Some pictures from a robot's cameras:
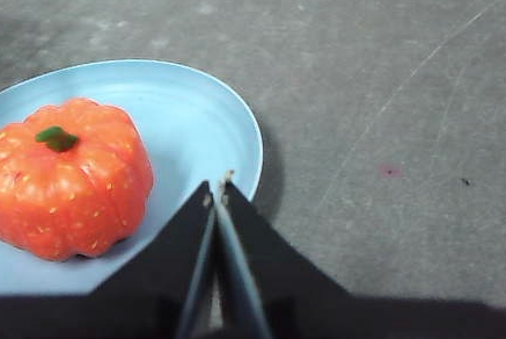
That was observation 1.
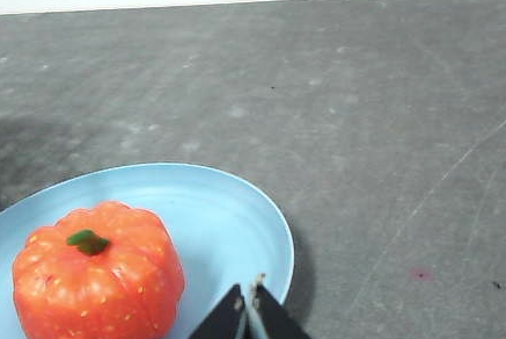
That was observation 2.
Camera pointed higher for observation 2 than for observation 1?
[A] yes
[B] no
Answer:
[A] yes
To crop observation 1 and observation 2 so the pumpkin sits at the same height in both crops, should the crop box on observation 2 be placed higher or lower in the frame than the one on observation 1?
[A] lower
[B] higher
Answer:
[A] lower
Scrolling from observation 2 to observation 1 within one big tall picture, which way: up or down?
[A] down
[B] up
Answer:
[A] down
